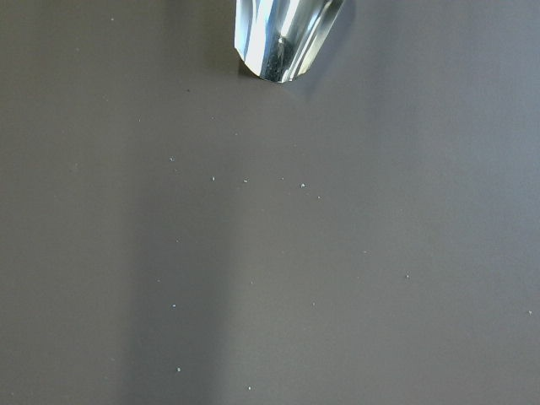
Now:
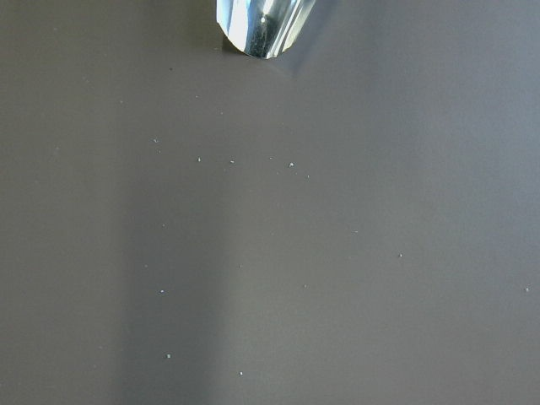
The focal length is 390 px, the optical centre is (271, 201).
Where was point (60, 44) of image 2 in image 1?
[81, 64]
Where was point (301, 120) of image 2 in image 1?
[313, 142]
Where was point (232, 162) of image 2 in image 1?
[245, 181]
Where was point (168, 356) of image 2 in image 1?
[178, 370]
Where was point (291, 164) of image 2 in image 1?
[302, 184]
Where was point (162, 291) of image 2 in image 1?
[174, 306]
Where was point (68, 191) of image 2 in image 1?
[85, 205]
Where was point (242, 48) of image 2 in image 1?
[258, 72]
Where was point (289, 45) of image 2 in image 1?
[304, 71]
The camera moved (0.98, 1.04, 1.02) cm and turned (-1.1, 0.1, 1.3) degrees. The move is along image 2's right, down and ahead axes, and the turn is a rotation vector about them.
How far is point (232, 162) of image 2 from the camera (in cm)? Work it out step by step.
Match in image 1: (245, 181)
Lens distortion: small
Without the rotation = (245, 181) rotated by (1.1, -0.1, -1.3) degrees = (244, 174)
Disparity in x = 244 - 232 = 12 px
Pixels from centre = 244 - 271 = -27 px
Depth = (focal length * move right - pixels from centre * move ahead) / disparity = (390 * 0.98 - (-27) * 1.02) / 12 = (382.2 - (-27.54)) / 12 = 409.74 / 12 = 34.1 cm
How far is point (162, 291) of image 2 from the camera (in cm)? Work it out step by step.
Match in image 1: (174, 306)
Lens distortion: small
Without the rotation = (174, 306) rotated by (1.1, -0.1, -1.3) degrees = (176, 300)
Disparity in x = 176 - 162 = 14 px
Pixels from centre = 176 - 271 = -95 px
Depth = (focal length * move right - pixels from centre * move ahead) / disparity = (390 * 0.98 - (-95) * 1.02) / 14 = (382.2 - (-96.9)) / 14 = 479.1 / 14 = 34.2 cm
